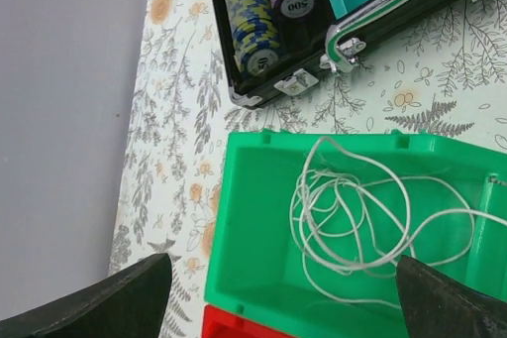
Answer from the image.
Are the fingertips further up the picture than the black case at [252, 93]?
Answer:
no
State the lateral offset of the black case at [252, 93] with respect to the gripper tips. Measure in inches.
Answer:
left: 1.1 inches
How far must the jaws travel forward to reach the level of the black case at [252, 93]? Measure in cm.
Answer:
about 19.8 centimeters
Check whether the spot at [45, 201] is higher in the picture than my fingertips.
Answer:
yes
